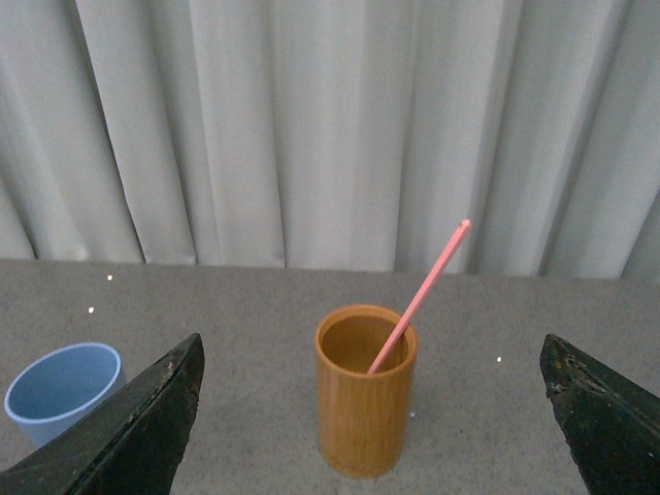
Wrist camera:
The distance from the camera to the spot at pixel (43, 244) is 0.669 m.
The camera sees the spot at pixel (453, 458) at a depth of 0.371 m.
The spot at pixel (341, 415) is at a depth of 0.315 m.
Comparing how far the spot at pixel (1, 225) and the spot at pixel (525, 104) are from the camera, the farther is the spot at pixel (1, 225).
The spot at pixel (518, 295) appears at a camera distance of 0.583 m.
